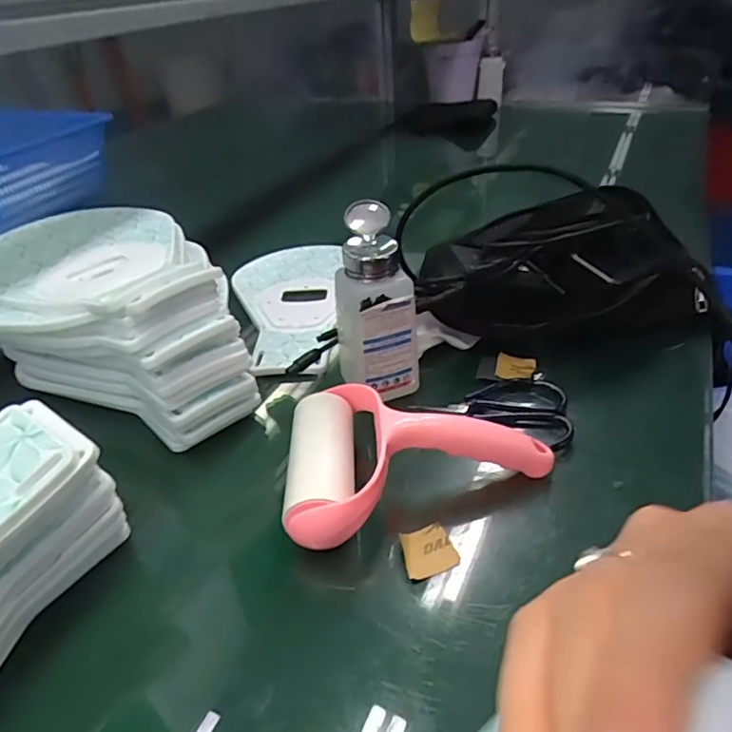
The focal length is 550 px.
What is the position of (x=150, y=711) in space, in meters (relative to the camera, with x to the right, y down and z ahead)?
(-0.398, 0.638, 1.017)

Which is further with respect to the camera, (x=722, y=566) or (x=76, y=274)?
(x=76, y=274)

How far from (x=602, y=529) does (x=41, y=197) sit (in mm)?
844

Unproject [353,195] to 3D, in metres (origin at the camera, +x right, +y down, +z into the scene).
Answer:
(-0.039, -0.523, 1.689)

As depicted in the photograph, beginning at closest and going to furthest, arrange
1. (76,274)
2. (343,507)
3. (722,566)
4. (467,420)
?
1. (722,566)
2. (343,507)
3. (467,420)
4. (76,274)

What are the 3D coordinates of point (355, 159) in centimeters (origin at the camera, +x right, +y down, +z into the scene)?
(-3.0, -56.0, 149.1)

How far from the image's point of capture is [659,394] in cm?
45.8

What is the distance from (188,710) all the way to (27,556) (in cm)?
95.6

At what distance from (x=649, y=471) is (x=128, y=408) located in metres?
0.397

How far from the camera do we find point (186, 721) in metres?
1.039

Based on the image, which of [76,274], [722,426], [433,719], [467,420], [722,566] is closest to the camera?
[722,566]

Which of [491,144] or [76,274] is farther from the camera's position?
[491,144]

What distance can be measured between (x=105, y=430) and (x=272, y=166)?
1459mm

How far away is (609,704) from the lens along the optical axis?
3.11 inches

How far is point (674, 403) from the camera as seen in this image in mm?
446

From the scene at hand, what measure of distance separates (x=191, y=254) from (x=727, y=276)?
2.074 ft

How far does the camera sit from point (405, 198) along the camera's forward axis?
1.407 metres

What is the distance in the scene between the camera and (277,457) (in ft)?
1.684

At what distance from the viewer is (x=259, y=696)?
3.631ft

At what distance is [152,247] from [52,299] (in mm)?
96

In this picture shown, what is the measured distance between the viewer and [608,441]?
0.403 metres

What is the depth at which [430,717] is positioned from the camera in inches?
10.31

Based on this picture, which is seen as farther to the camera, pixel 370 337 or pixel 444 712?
pixel 370 337
